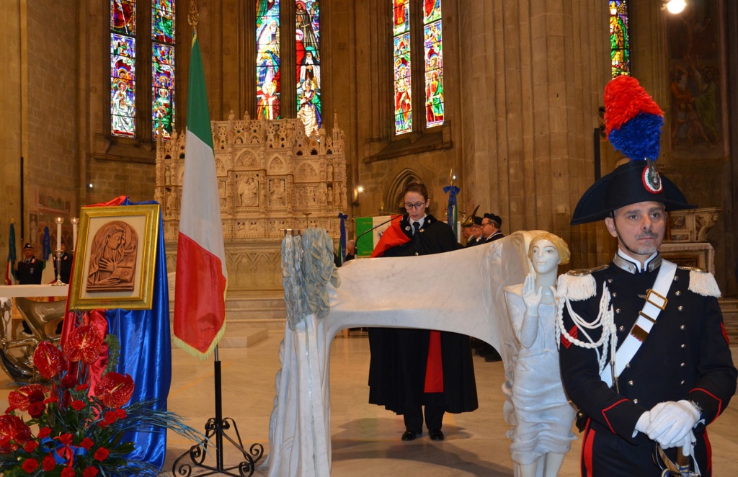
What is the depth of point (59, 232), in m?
6.336
